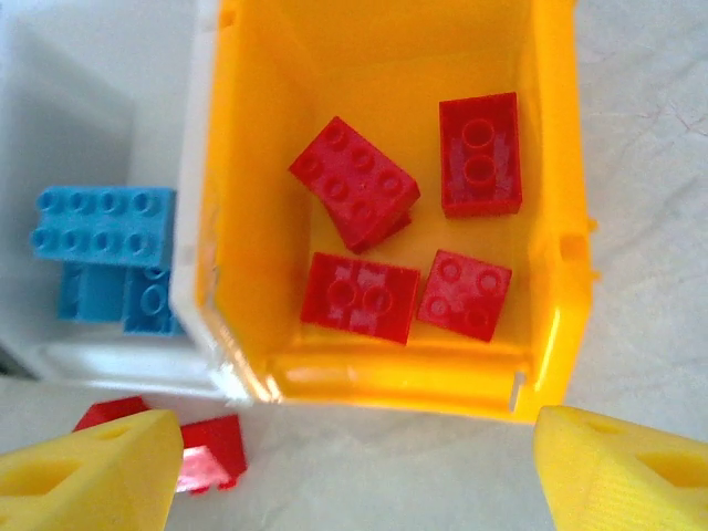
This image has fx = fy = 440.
Operator: depth of the white container at [89, 360]
Robot: 7.9 inches
